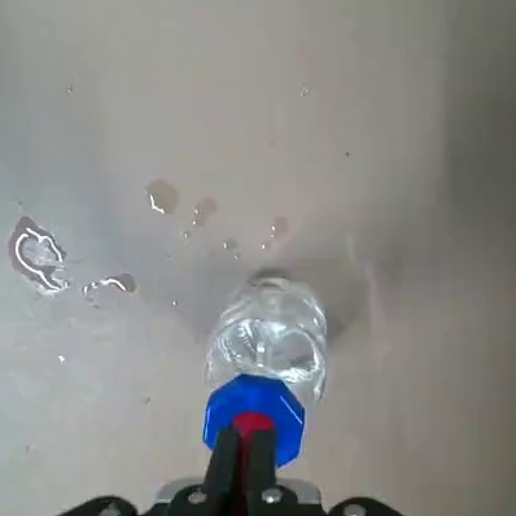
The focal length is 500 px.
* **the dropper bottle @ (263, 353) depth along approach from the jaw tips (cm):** 6
